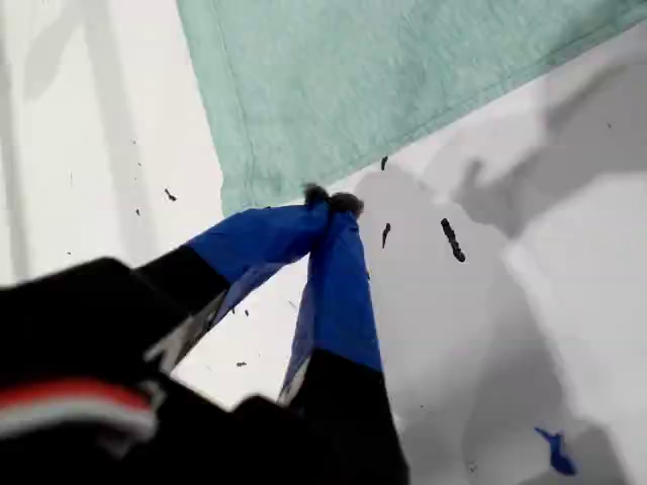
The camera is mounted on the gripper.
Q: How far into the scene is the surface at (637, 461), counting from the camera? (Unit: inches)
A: Roughly 5.4 inches.
